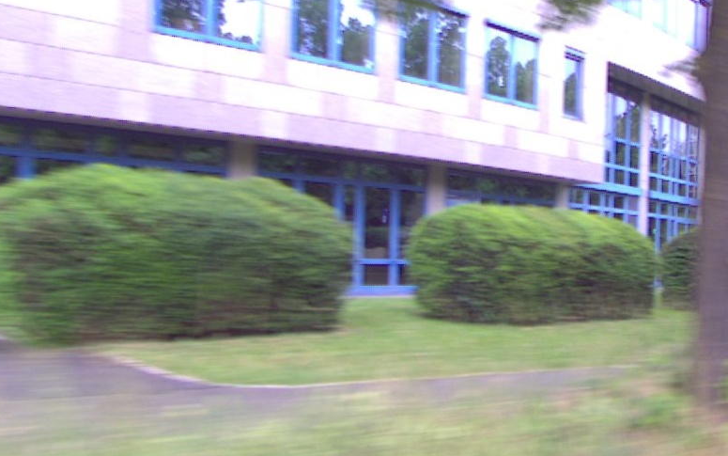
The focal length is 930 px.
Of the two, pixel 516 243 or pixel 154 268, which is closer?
pixel 154 268

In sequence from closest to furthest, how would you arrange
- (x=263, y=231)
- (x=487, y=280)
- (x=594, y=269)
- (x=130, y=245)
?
(x=130, y=245) → (x=263, y=231) → (x=487, y=280) → (x=594, y=269)

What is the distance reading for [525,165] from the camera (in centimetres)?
2417

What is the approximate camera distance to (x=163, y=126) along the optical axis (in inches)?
738

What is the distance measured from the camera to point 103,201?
11539mm

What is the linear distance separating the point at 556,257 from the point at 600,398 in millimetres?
11617

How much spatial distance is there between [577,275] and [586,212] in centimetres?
161

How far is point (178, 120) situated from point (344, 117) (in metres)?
3.77

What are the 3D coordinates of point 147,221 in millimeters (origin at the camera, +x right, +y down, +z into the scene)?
(-2567, -61, 11587)

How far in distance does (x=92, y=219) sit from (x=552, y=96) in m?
16.4

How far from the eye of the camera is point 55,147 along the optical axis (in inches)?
698

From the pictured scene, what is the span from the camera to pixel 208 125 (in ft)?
59.8

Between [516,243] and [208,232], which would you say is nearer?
[208,232]

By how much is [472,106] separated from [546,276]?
7.78 meters

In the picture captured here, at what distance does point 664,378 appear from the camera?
4992mm

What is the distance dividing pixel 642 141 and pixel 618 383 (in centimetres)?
2820

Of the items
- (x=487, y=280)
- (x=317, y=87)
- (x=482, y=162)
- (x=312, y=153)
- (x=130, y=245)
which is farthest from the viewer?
(x=482, y=162)

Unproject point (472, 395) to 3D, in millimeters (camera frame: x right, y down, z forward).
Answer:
(607, 897, 5130)

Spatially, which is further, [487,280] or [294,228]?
[487,280]

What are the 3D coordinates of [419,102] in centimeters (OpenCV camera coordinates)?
(132, -276, 2157)

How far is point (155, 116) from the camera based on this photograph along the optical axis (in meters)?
17.6

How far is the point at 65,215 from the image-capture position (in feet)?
37.3

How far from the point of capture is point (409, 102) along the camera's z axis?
70.1ft
